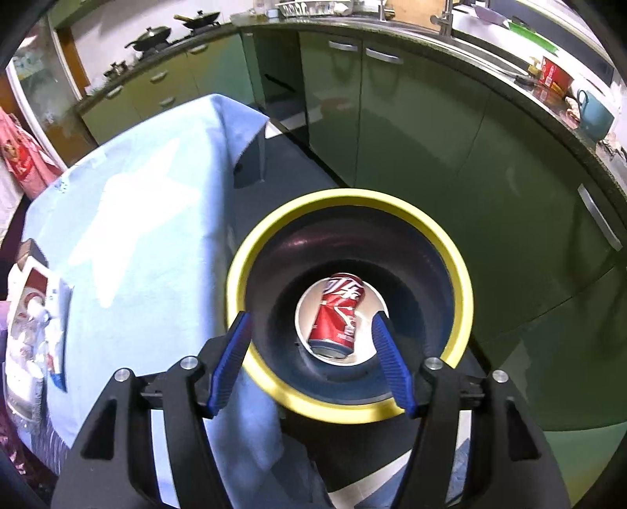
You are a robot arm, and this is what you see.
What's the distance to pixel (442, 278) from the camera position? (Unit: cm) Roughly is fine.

23 cm

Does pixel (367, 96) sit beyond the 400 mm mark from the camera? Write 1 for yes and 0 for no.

1

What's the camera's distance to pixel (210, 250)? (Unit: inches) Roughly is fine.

7 in

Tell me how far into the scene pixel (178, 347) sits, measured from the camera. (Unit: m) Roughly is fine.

0.14 m

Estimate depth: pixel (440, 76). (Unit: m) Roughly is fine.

0.36 m

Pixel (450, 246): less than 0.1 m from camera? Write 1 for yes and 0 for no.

0

